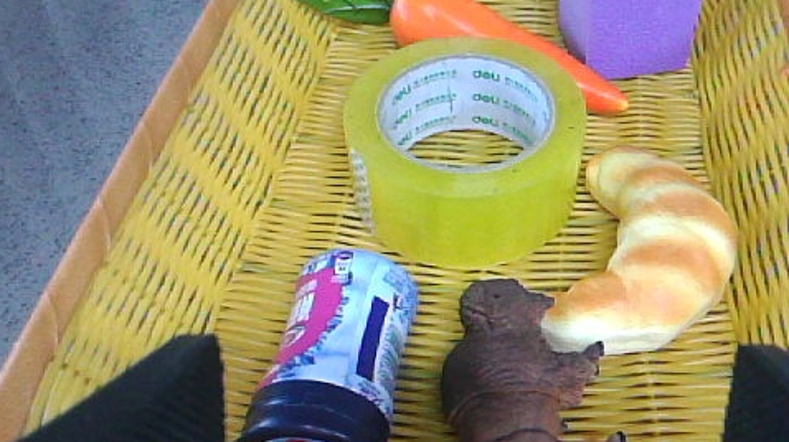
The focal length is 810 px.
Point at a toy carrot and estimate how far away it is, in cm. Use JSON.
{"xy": [474, 27], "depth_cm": 43.5}
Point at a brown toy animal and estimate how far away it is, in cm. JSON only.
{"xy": [525, 393], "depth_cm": 28.9}
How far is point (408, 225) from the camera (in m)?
0.35
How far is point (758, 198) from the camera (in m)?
0.36
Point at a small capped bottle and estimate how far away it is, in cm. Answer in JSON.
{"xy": [330, 370], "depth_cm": 26.8}
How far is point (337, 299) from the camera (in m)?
0.29
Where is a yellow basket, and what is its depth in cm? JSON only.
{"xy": [152, 137], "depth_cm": 32.3}
